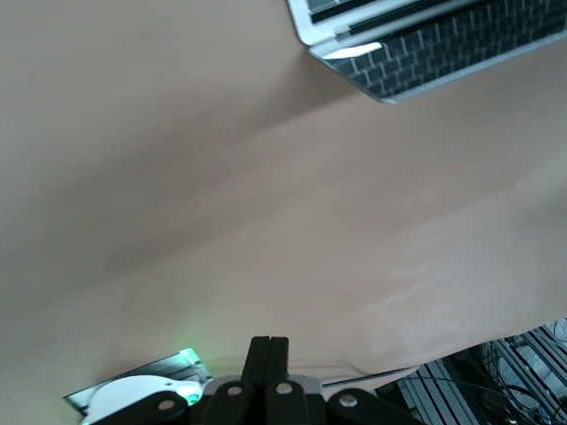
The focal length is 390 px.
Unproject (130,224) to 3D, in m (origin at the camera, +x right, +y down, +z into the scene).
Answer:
(-0.169, 0.014, 0.432)

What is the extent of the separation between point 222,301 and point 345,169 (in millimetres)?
237

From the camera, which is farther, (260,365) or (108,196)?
(108,196)

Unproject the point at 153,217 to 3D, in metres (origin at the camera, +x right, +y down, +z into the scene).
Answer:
(-0.144, 0.006, 0.432)

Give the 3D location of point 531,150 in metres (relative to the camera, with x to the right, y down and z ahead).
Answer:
(0.318, -0.080, 0.483)

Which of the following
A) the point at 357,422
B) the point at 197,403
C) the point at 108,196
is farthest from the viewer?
the point at 108,196

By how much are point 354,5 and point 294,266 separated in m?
0.307

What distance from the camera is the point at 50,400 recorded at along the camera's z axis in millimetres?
552

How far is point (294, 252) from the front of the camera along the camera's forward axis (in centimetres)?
49.2

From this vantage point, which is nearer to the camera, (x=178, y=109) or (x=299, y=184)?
(x=178, y=109)

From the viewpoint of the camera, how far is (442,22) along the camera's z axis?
0.327 metres

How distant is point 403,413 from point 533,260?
1.998ft

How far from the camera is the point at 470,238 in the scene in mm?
537

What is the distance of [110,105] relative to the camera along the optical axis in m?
0.365

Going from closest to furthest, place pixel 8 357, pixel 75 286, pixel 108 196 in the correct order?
pixel 108 196 → pixel 75 286 → pixel 8 357

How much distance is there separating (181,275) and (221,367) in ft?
0.622

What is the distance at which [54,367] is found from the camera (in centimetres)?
52.1

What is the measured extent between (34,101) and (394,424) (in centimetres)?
39.0

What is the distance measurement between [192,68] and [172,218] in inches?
6.52

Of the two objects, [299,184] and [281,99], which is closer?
[281,99]

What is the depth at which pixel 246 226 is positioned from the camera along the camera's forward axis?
0.460 m

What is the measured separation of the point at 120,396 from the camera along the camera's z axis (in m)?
0.540

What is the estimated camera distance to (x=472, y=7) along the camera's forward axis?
0.367m
